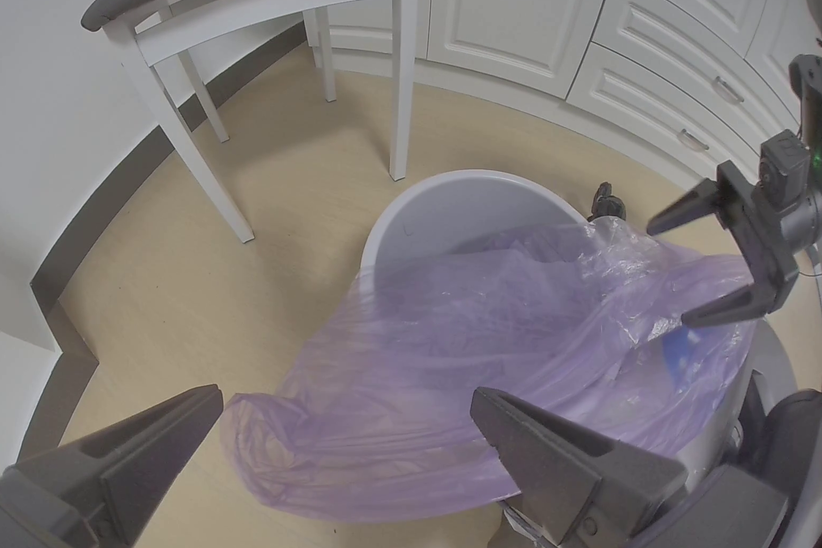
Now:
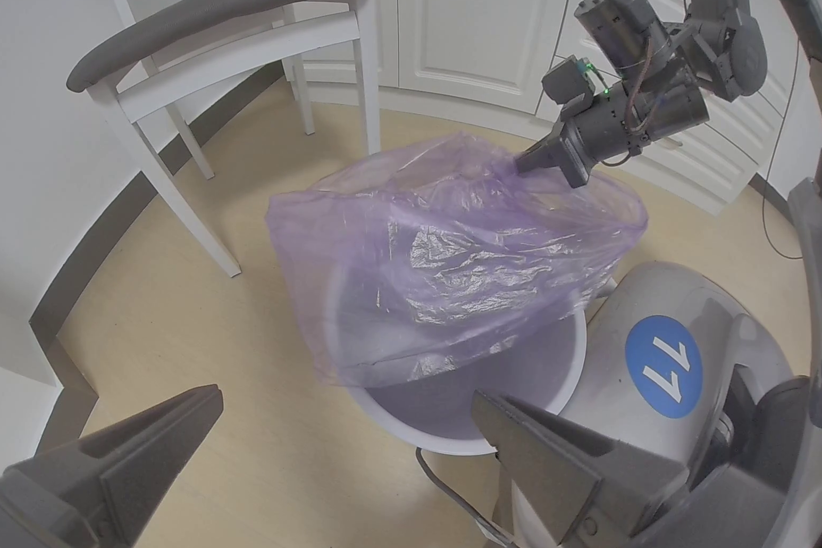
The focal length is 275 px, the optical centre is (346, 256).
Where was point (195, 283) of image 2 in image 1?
[205, 248]
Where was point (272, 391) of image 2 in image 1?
[281, 364]
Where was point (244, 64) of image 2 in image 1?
[273, 11]
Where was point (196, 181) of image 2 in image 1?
[211, 143]
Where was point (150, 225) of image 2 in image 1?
[160, 188]
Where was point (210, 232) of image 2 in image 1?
[225, 193]
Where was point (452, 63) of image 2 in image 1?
[485, 39]
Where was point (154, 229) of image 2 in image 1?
[165, 191]
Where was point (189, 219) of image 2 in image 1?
[203, 177]
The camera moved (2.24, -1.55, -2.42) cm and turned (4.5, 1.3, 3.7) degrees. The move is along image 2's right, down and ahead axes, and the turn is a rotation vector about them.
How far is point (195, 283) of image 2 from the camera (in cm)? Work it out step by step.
Match in image 1: (205, 248)
Lens distortion: too large to triangulate
Depth by eye ≈ 54.4 cm
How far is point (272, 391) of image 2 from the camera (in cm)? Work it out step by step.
Match in image 1: (281, 364)
Lens distortion: too large to triangulate
Depth by eye ≈ 41.6 cm
